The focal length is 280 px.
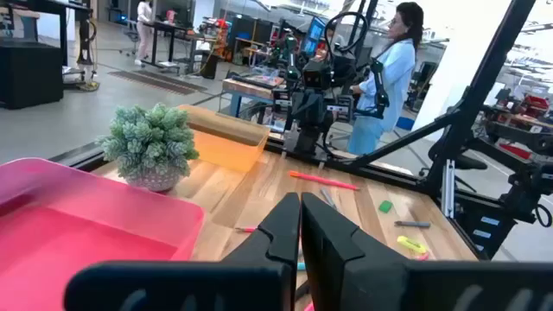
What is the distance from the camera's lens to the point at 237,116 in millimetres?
2018

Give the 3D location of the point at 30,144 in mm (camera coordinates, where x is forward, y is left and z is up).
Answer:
(2204, 1973, 106)

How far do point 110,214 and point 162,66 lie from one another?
5.729 m

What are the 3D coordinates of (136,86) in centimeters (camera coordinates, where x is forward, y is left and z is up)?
(438.3, 224.3, 112.1)

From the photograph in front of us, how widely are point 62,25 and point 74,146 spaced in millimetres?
2265

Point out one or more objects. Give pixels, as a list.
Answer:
- person (389, 69)

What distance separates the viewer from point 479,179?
3.114 metres

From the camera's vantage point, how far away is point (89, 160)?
0.495 metres

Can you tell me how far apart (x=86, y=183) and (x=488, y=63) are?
0.819 m

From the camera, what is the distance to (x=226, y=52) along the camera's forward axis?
5119 mm

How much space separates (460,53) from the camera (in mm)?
3260

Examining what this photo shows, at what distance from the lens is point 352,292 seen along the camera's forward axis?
5.8 centimetres

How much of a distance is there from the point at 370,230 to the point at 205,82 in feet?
17.421

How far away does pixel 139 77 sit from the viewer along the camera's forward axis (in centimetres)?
490.5

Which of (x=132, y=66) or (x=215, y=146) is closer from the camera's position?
(x=215, y=146)

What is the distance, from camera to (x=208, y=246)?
39.4 centimetres

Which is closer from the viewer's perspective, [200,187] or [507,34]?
[200,187]

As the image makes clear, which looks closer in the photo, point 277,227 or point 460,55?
point 277,227
